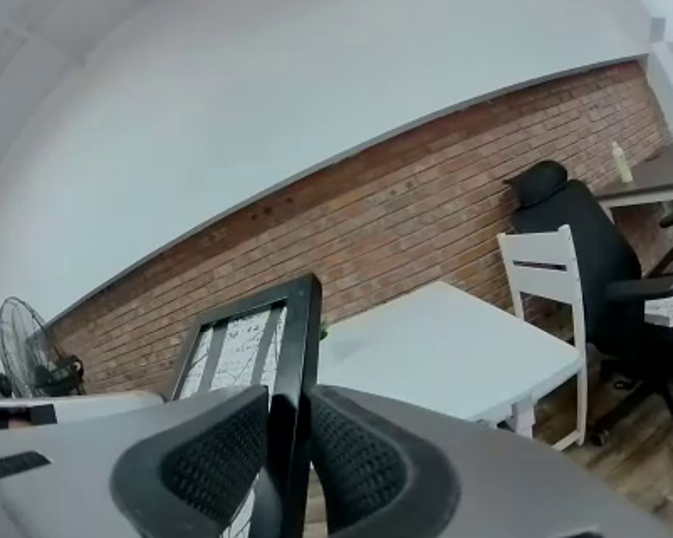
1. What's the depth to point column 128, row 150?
102.1 cm
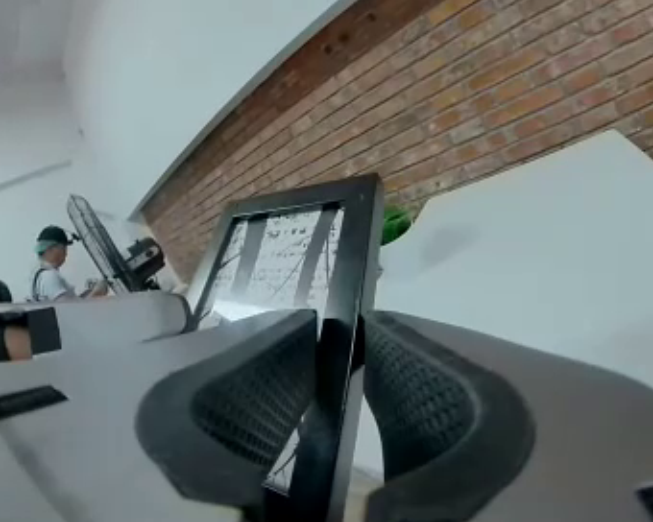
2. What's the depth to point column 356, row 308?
12.2 cm
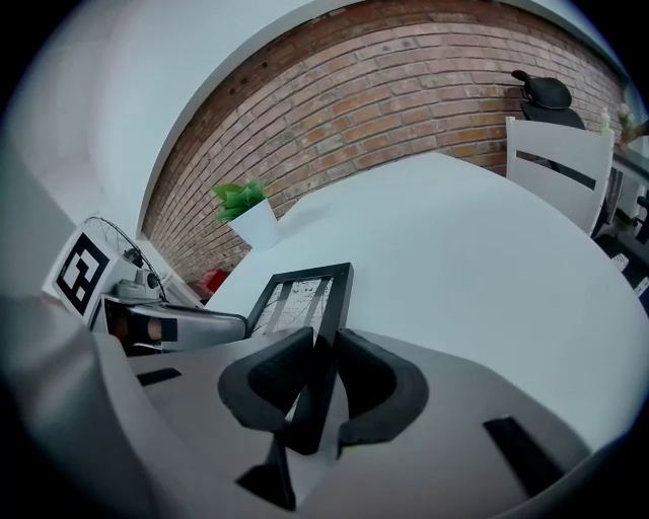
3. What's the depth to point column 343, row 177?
63.4 cm
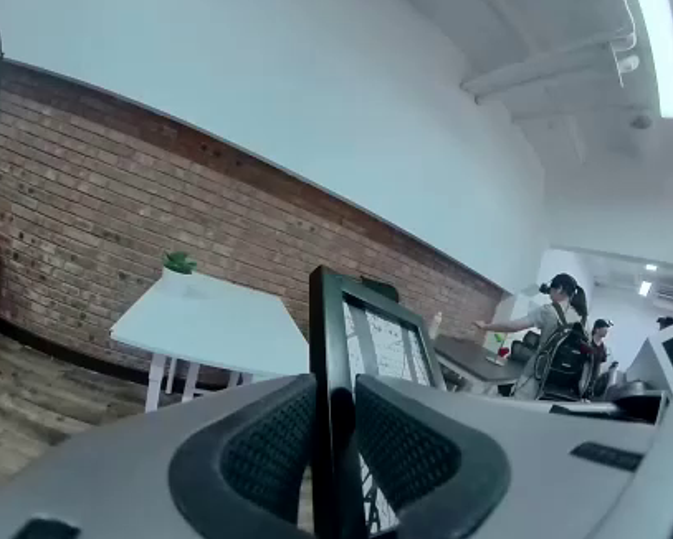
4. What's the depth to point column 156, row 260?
113.7 cm
